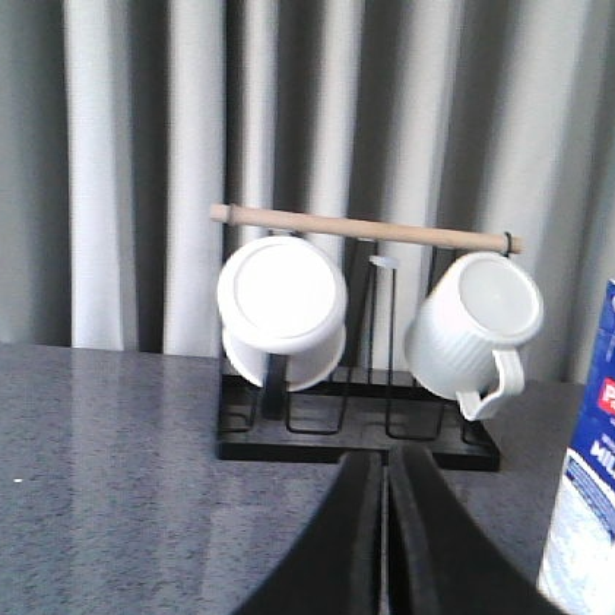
Give me the width of the cup located at (482, 310), please. Measure in cm.

8.5

So how far away from us is the cup located at (482, 310) in this picture, in cm?

50.0

